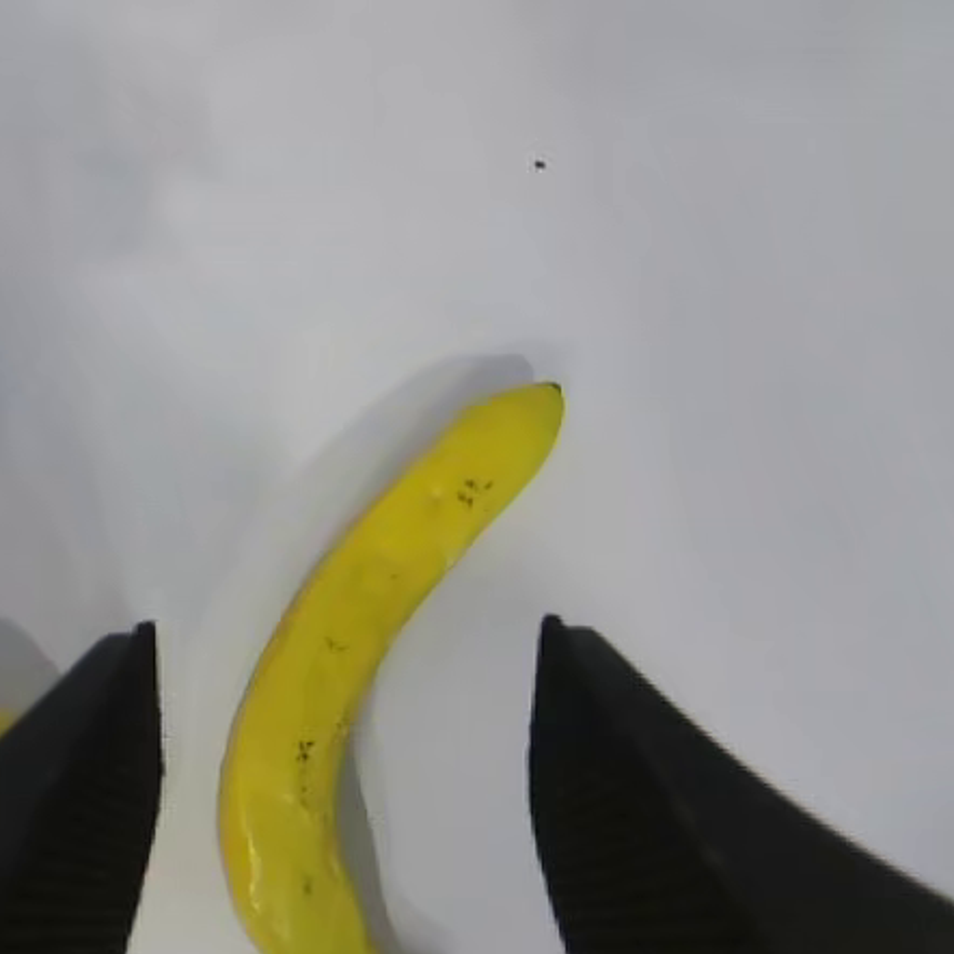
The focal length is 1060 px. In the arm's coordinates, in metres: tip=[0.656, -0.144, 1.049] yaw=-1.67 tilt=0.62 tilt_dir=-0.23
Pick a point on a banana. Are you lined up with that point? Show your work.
Banana: at (350, 715)
Going straight down, the gripper lands at: (268, 685)
Error right in the image ~ 0.026 m
Error up in the image ~ -0.009 m
Image right, in the arm's axes = (cos(yaw), sin(yaw)) = (cos(-1.67), sin(-1.67)) = (-0.099, -0.995)
Image up, in the arm's axes = (-sin(yaw), cos(yaw)) = (0.995, -0.099)
Move = error right * image right + error up * image up = 0.026 * (-0.099, -0.995) + (-0.009) * (0.995, -0.099) = (-0.012, -0.025) m
Target = tip + move = (0.656, -0.144) + (-0.012, -0.025) = (0.644, -0.169) m
Distance to move = sqrt((-0.012)**2 + (-0.025)**2) = 0.028 m
Lined up (within 0.02 m)? 0.028 >= 0.02, so no
